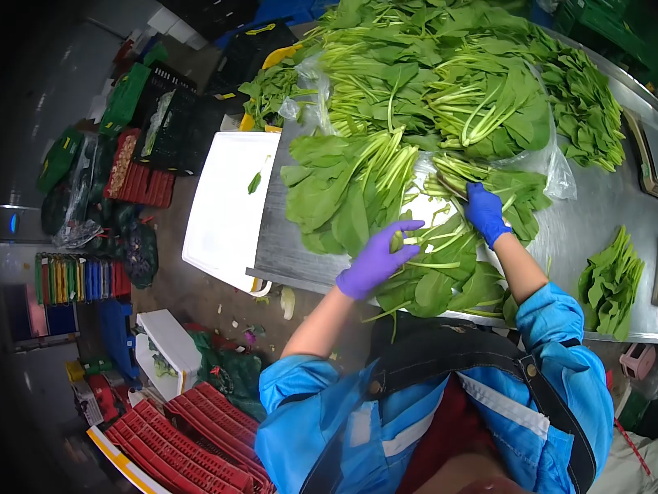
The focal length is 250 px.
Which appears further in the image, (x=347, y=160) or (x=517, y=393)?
(x=347, y=160)

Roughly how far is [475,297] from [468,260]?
82 mm

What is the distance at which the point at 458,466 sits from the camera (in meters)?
0.13

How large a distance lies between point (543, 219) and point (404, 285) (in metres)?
0.39

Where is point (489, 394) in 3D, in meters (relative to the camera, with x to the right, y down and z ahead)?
(0.138, 0.129, 0.161)

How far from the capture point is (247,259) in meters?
0.89

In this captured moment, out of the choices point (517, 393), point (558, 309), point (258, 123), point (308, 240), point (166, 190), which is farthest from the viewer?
point (166, 190)

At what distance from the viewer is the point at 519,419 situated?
123 millimetres

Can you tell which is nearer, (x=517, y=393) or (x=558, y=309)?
(x=517, y=393)

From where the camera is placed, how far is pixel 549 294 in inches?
10.04

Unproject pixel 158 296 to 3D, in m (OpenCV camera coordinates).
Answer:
(-1.609, 0.420, 1.941)

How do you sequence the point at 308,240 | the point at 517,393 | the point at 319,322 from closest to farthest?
1. the point at 517,393
2. the point at 319,322
3. the point at 308,240

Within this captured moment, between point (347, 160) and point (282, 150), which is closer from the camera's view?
point (347, 160)

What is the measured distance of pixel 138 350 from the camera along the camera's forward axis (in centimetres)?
132.9

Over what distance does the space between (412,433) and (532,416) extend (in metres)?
0.11

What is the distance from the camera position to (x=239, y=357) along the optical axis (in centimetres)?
127.6

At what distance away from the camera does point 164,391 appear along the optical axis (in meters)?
1.26

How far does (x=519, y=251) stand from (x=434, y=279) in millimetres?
198

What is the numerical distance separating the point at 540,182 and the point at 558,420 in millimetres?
517

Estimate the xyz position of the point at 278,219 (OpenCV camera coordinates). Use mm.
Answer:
(-137, -76, 678)

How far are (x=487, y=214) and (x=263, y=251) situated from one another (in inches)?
21.90

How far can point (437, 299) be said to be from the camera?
49.2 cm

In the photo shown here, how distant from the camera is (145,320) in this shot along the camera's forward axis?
1240mm
